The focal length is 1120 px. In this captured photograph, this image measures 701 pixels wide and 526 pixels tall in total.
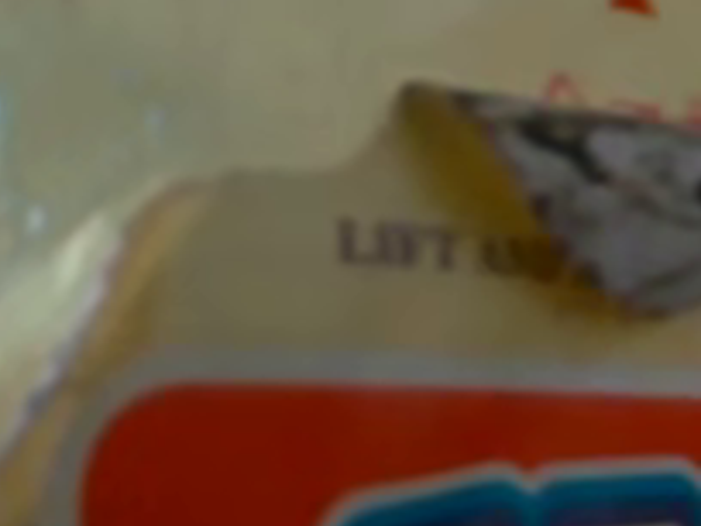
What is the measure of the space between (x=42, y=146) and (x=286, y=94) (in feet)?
0.046

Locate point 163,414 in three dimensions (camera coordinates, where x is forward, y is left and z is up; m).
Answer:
(0.059, 0.010, -0.008)

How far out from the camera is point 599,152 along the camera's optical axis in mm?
70

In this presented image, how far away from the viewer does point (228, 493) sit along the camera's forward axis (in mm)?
60

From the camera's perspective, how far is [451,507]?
0.066m

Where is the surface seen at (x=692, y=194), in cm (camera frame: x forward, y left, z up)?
(7.2, -2.0, 0.4)

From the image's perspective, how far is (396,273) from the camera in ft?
0.213

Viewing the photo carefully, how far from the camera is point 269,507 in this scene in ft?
0.201

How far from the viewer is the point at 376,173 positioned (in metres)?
0.065

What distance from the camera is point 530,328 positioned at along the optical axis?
0.225ft

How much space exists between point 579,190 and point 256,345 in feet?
0.071

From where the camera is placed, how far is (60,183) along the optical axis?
5.9cm

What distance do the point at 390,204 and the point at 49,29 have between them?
0.022m

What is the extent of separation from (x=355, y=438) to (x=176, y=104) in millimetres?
21

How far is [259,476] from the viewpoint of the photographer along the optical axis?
61 mm

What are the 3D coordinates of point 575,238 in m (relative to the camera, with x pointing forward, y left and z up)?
(0.069, -0.013, 0.001)
